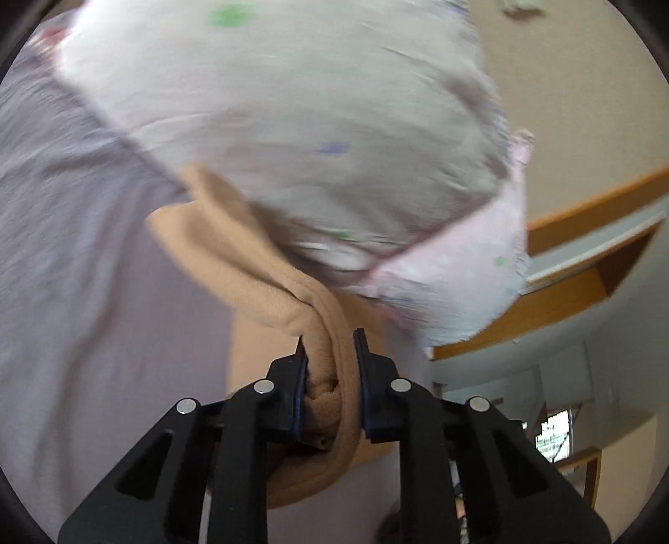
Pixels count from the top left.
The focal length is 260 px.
### Depth reading at the point at (x=450, y=124) (mm)?
187 millimeters.

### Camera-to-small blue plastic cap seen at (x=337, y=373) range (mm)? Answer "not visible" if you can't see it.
not visible

### Find a pillow and give the pixel. Answer "not visible" if you can't see it.
(x=293, y=126)

